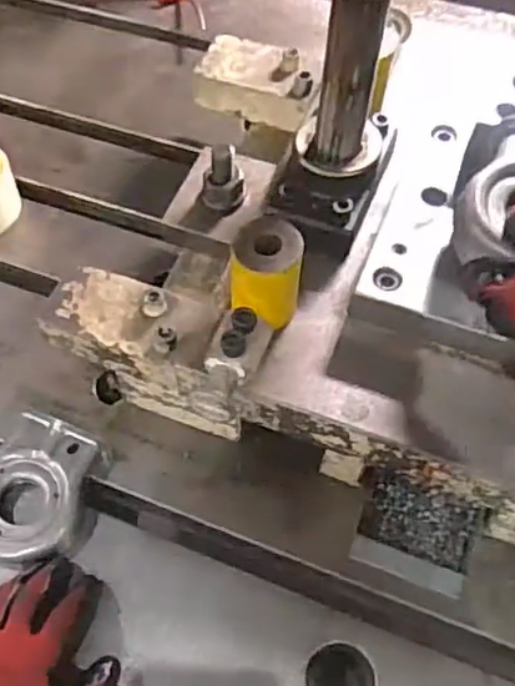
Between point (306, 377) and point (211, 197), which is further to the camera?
point (211, 197)

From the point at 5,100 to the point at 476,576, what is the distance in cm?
65.8

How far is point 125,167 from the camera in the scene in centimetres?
76.9

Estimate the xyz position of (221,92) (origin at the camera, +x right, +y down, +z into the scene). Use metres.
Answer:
(-0.039, -0.251, 0.752)

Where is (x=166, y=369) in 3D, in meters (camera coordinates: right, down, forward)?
(-0.071, 0.021, 0.551)

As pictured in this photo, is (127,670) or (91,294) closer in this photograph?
(127,670)

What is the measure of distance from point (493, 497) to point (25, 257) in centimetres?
48.9

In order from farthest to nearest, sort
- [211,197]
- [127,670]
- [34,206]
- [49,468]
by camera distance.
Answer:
[34,206], [211,197], [49,468], [127,670]

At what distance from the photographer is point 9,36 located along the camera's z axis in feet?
2.85

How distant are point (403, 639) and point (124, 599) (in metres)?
0.21

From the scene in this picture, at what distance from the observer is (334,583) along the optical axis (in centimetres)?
53.9

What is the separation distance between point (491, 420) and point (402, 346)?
0.08 meters

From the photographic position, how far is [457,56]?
0.87 m

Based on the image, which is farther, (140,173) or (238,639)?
(140,173)

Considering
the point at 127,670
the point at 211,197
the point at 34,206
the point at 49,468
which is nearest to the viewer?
the point at 127,670

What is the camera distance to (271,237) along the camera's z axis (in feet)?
1.64

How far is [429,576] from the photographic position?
52.1cm

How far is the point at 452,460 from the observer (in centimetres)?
51.5

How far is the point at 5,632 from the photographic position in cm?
46.2

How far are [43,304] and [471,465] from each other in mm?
390

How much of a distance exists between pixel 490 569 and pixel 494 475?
0.299 feet

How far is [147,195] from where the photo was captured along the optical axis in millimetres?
779

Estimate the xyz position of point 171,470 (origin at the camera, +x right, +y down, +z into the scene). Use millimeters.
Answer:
(-74, 110, 597)
